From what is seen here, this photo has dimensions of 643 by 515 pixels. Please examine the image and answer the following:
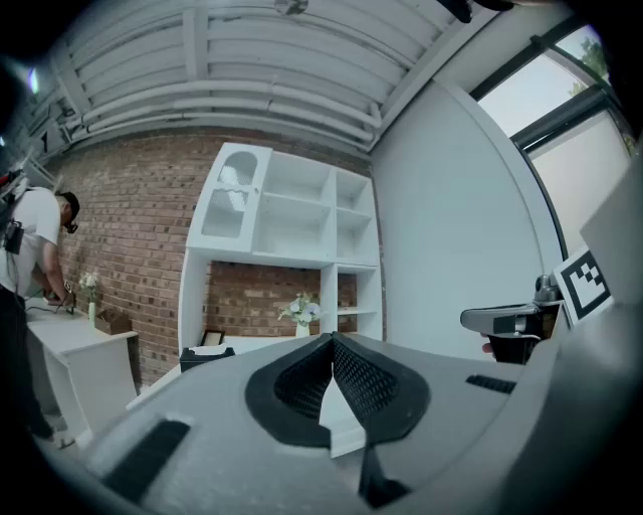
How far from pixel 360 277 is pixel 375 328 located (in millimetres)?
344

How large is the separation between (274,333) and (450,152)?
1.624 metres

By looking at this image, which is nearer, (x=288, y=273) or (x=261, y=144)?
(x=288, y=273)

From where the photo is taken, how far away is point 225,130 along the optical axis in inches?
39.89

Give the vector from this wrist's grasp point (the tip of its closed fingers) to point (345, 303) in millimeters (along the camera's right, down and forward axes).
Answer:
(133, 275, 935)

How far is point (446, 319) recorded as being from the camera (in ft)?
2.364

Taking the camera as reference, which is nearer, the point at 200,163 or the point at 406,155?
the point at 200,163

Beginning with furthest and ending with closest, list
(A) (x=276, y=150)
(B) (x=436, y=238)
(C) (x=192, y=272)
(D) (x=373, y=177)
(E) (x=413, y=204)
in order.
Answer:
(D) (x=373, y=177)
(A) (x=276, y=150)
(E) (x=413, y=204)
(B) (x=436, y=238)
(C) (x=192, y=272)

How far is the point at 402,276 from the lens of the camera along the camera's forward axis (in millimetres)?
1083

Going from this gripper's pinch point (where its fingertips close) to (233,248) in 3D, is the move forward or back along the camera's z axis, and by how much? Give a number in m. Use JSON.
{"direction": "forward", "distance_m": 0.478}

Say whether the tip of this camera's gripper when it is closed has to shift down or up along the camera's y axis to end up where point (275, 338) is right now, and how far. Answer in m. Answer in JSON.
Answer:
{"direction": "down", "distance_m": 0.428}

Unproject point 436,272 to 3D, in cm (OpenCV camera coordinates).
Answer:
(69.9, 9.5, 82.8)

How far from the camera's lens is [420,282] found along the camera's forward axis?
0.932 metres

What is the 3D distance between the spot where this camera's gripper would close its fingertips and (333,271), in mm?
664

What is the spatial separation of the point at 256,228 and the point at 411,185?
114.6cm

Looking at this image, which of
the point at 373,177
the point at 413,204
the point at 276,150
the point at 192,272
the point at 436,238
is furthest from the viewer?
the point at 373,177

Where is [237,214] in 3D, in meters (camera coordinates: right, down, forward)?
(-0.404, -0.196, 0.632)

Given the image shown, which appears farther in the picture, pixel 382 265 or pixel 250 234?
pixel 382 265

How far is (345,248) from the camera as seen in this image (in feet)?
3.536

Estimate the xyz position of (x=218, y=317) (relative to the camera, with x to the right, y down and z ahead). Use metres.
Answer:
(-0.631, 0.357, 0.756)

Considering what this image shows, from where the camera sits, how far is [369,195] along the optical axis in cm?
98.1

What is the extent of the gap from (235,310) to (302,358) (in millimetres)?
933

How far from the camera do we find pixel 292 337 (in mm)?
870

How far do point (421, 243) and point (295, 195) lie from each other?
940 mm

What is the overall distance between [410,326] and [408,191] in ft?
3.360

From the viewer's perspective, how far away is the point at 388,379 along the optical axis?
55 mm

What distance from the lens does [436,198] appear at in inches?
33.08
